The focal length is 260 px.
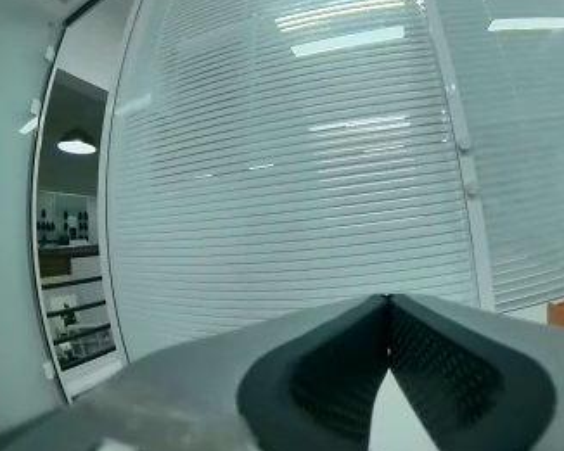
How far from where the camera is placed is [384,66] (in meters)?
0.495

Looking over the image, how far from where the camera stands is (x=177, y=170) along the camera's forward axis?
75.6cm

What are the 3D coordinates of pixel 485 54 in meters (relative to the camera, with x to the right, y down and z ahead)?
(0.448, -0.384, 0.384)

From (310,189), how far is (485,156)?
399 mm

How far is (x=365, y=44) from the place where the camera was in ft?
1.671

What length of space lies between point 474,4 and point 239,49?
0.670m

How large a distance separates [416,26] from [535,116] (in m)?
0.371

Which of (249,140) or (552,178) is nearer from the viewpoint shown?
(552,178)

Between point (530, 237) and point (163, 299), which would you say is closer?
point (530, 237)

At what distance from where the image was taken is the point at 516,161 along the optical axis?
0.390 metres

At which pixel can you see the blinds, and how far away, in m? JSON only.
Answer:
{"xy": [336, 113], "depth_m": 0.554}

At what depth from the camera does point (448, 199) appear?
18.26 inches

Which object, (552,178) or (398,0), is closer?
(552,178)

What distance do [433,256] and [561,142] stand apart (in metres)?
0.403

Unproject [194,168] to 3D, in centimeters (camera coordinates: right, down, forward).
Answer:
(-24.2, -14.6, 72.9)

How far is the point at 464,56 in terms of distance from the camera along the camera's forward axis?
1.335ft

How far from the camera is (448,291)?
18.94 inches

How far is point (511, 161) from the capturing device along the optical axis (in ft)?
1.298
